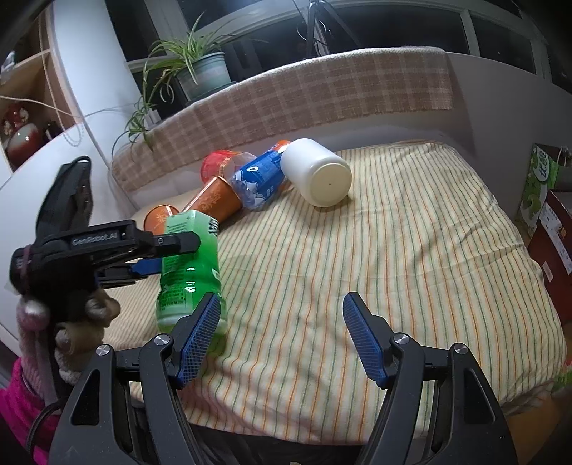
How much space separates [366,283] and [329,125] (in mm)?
324

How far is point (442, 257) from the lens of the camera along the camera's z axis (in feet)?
0.541

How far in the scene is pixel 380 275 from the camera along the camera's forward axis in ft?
0.592

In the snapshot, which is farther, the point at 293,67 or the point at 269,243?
the point at 293,67

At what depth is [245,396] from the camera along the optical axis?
140 millimetres

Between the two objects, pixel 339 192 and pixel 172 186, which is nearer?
pixel 339 192

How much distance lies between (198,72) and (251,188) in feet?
1.306

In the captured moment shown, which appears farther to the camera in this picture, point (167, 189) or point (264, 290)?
point (167, 189)

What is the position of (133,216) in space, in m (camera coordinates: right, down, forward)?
(-0.482, -0.069, 0.592)

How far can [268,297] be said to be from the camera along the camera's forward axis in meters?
0.210

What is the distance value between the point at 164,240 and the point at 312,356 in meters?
0.145

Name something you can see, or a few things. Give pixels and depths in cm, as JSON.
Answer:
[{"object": "plaid headboard", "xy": [304, 96], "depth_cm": 34.4}, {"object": "striped mattress", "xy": [410, 268], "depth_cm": 17.2}]

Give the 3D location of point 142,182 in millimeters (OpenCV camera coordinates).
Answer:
(-428, -169, 562)

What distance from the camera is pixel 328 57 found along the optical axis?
285 mm

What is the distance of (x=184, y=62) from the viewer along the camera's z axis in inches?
15.54

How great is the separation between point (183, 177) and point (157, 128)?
0.514ft

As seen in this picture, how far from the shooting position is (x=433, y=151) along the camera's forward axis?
0.936 ft

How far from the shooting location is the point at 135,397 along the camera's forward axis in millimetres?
151
